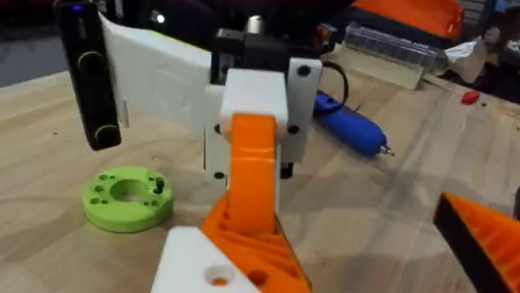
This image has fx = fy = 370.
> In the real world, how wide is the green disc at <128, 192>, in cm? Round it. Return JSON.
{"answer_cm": 9}
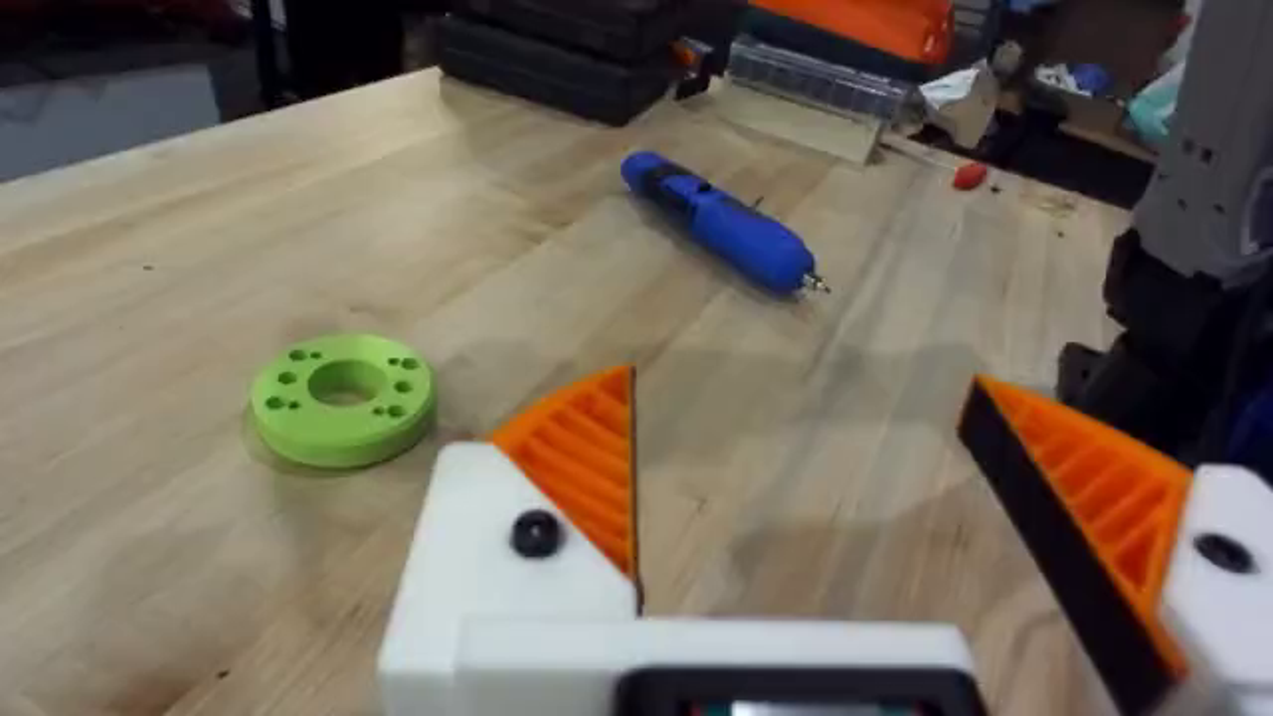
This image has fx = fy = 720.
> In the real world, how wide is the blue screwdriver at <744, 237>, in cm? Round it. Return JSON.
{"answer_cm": 4}
